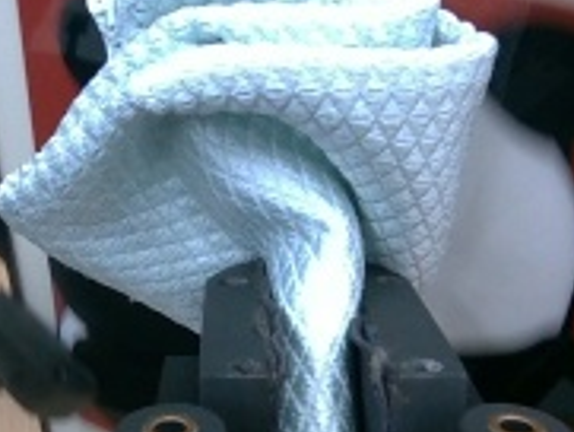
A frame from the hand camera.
Question: As seen in the photo, which lies farther from the camera: the cloth @ (274, 103) or the point at (458, 328)? Reply in plain English.
Answer: The point at (458, 328) lies farther out.

Question: Checking: how far is the point at (366, 268) from my camera right now? Reply in plain English.
Answer: It's roughly 9.6 cm from the lens.

Question: Looking at this photo, what's the depth of the point at (413, 328)? Reply in plain English.
Answer: That's 8.2 cm.

Question: How far away from the viewer does the point at (30, 182) sit? Reply in plain English.
Answer: Its depth is about 9.2 cm.

Question: 4 cm: is the point at (318, 185) farther than that from the camera?
Answer: yes

